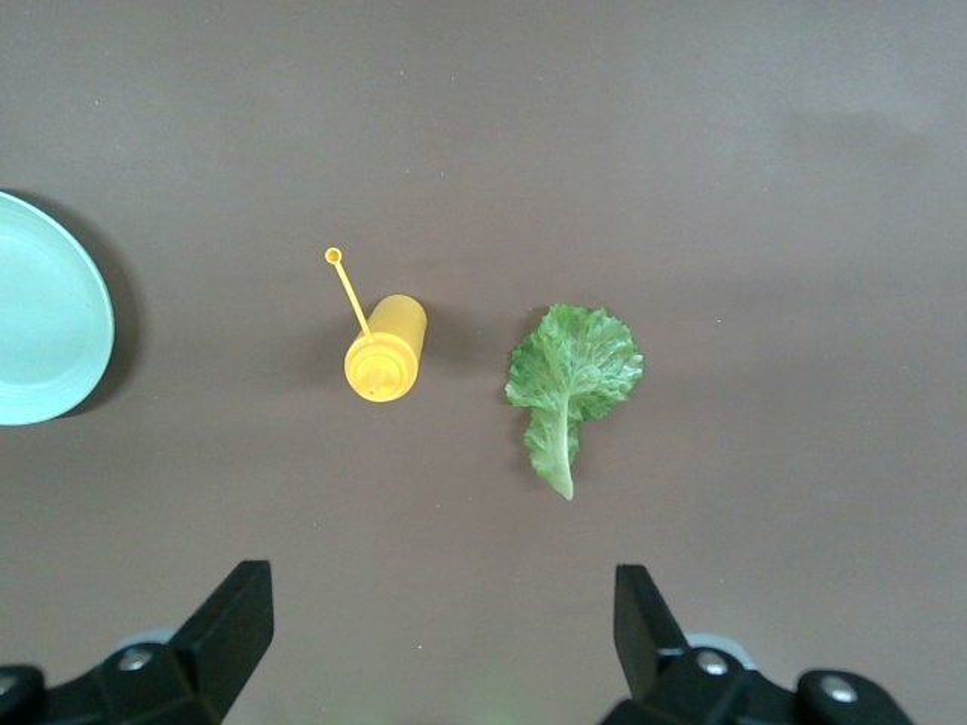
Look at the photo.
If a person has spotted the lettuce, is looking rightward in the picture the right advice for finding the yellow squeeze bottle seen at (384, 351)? no
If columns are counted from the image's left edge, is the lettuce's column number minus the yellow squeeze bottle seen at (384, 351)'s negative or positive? positive
